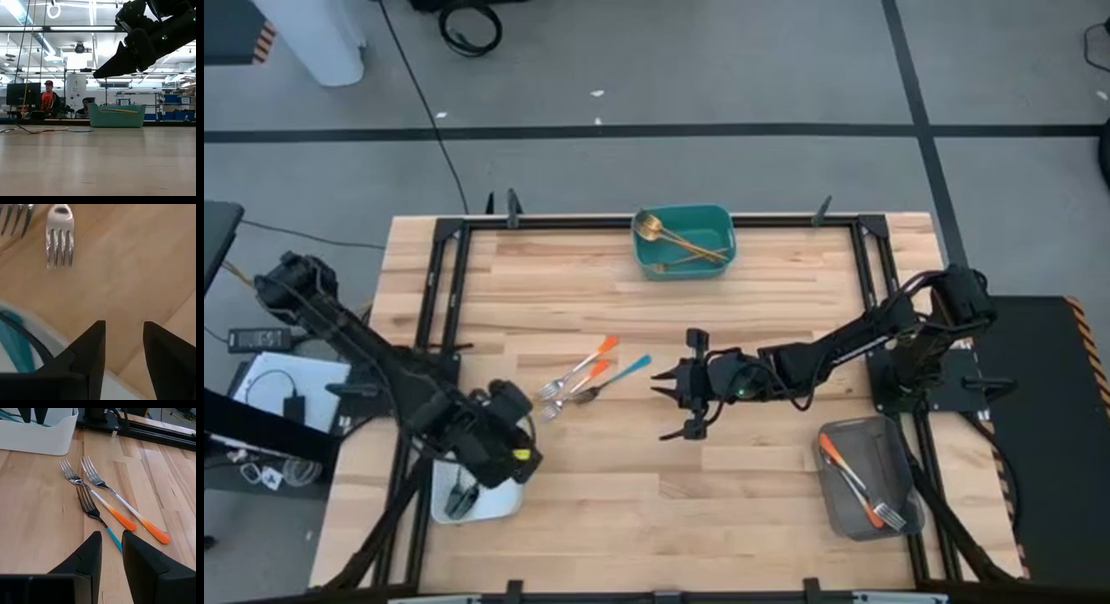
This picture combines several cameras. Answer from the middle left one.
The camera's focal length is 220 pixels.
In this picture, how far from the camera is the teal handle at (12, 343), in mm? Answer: 166 mm
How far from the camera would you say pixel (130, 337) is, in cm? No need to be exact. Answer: 19 cm
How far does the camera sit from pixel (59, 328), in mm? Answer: 176 mm
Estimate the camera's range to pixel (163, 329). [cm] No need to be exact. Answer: 9 cm
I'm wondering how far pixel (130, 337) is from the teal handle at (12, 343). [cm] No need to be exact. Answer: 9 cm
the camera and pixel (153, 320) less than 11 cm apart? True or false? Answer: false
